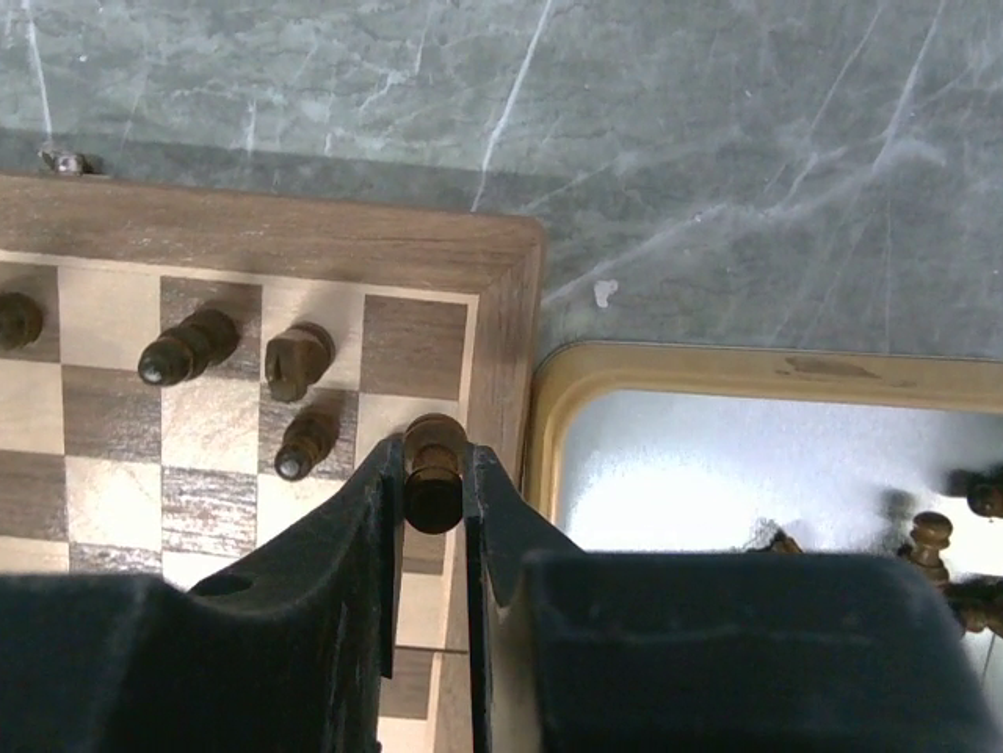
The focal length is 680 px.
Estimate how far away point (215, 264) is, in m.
0.20
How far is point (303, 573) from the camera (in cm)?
7.8
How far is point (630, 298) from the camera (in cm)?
22.9
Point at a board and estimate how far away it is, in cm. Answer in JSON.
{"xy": [11, 461], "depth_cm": 21.4}
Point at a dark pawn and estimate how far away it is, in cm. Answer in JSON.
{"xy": [201, 341], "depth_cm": 18.4}
